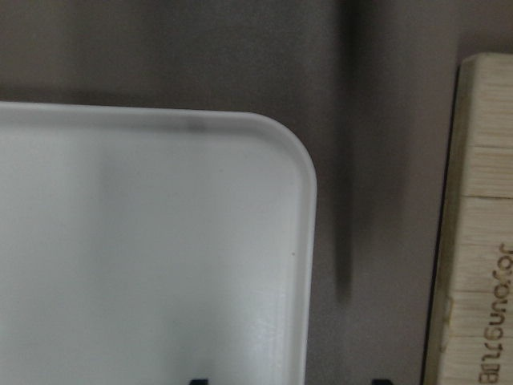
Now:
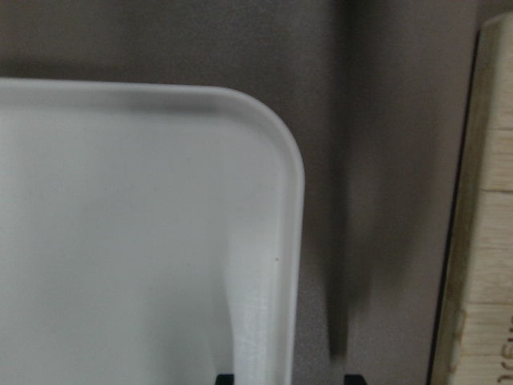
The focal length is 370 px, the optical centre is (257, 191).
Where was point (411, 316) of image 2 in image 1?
[407, 304]
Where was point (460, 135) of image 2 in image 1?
[445, 151]
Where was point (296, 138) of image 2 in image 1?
[309, 153]
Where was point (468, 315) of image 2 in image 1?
[455, 301]
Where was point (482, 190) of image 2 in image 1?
[463, 196]
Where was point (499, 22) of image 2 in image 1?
[474, 60]
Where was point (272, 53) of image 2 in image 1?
[290, 84]
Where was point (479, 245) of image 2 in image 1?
[462, 241]
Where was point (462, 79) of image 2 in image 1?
[446, 105]
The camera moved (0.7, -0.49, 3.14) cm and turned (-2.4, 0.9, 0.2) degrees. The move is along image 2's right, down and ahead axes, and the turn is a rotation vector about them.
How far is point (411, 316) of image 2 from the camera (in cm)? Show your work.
Match in image 1: (407, 304)
Lens distortion: small
With the camera's turn undone = (407, 304) rotated by (2.4, -0.9, -0.2) degrees = (399, 286)
Shift in y = 286 − 316 = -30 px
Pixels from centre = 286 − 191 = 95 px
Depth = (focal length × move down − pixels from centre × move ahead) ÷ shift = (370 × (-0.49) − 95 × 3.14) ÷ (-30) = (-181.3 − 298.3) ÷ (-30) = -479.6 ÷ (-30) = 16.0 cm
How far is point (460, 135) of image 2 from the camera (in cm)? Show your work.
Match in image 1: (445, 151)
Lens distortion: small
With the camera's turn undone = (445, 151) rotated by (2.4, -0.9, -0.2) degrees = (439, 135)
Shift in x = 439 − 460 = -21 px
Pixels from centre = 439 − 257 = 182 px
Depth = (focal length × move right − pixels from centre × move ahead) ÷ shift = (370 × 0.7 − 182 × 3.14) ÷ (-21) = (259 − 571.48) ÷ (-21) = -312.48 ÷ (-21) = 14.9 cm
